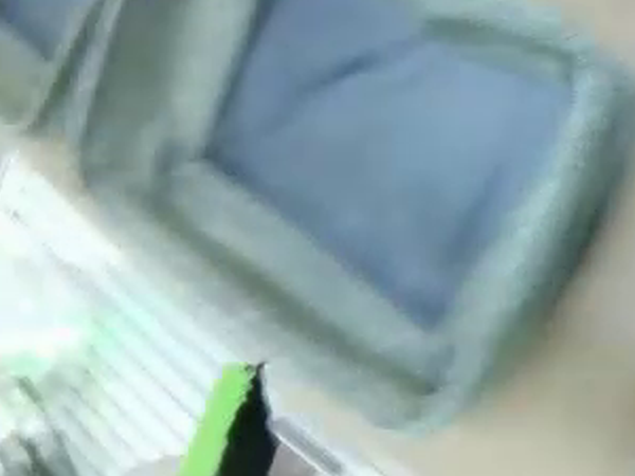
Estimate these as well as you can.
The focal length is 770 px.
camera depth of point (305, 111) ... 19.1 in
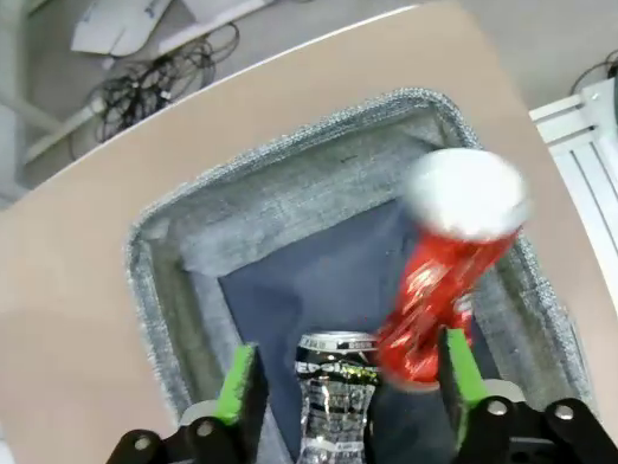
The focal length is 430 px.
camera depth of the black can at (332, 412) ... 9.6 in
